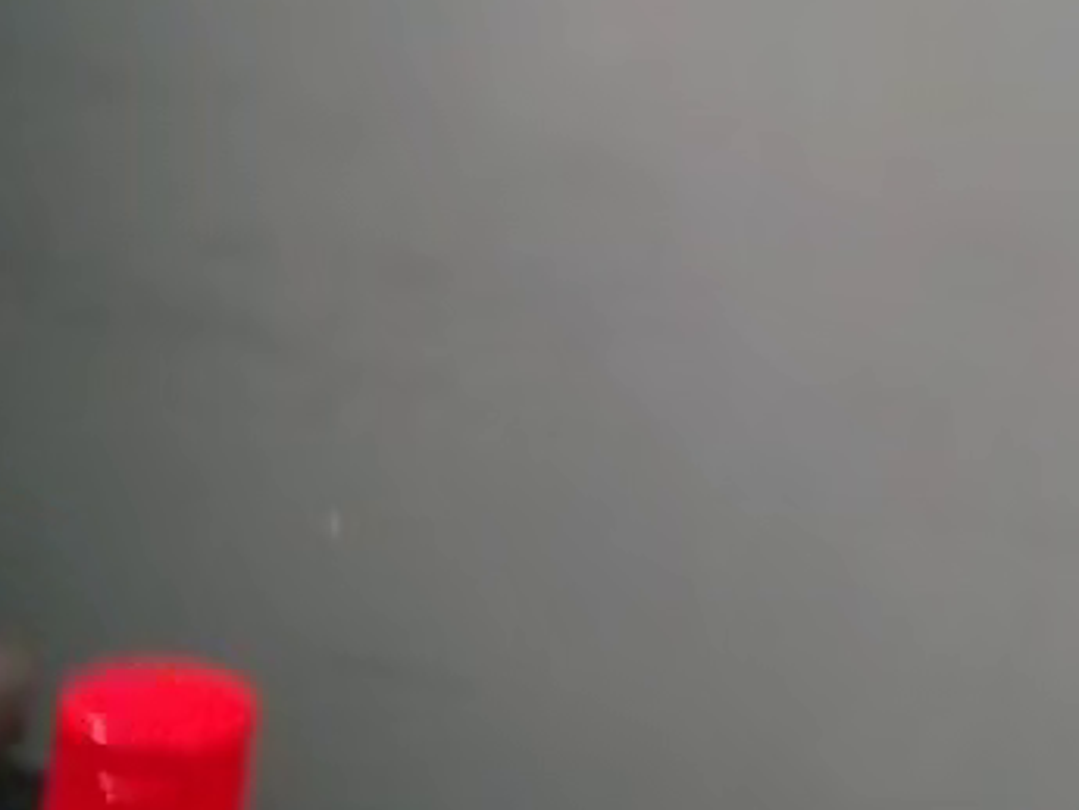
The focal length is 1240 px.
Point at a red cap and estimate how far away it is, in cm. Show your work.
Location: (151, 761)
Edges: (50, 757), (249, 779)
Size in pixels = √((249 − 50)² + (779 − 757)²) = 200 px
Actual size ≈ 2.9 cm
Distance = focal length × actual size / size in pixels = 1240 × 2.9 / 200 = 18.0 cm
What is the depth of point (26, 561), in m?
0.83
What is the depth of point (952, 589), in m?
0.71
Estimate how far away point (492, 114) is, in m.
0.73
